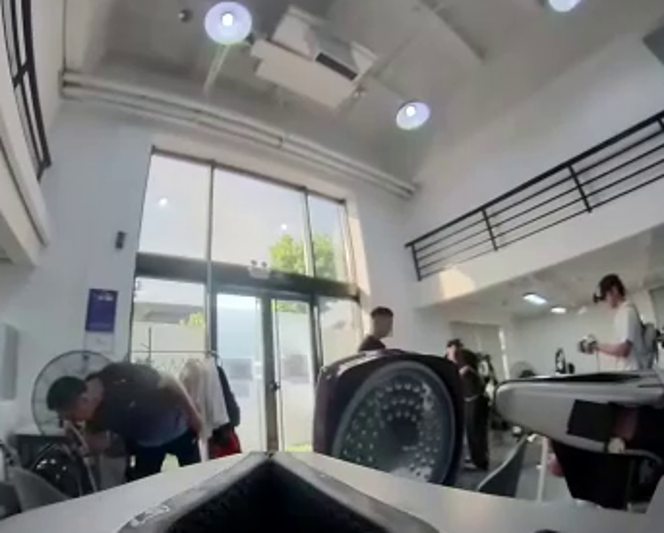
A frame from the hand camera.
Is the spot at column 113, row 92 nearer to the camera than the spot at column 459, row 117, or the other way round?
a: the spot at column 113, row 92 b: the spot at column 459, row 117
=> a
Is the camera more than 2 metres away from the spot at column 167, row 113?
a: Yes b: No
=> a
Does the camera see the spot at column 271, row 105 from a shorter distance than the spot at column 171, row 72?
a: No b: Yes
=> a
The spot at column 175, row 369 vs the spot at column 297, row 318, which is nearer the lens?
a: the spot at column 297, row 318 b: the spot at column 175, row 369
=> b
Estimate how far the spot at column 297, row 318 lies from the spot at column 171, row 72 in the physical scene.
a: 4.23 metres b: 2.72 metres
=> a
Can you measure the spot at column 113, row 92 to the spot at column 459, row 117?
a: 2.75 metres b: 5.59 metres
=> b
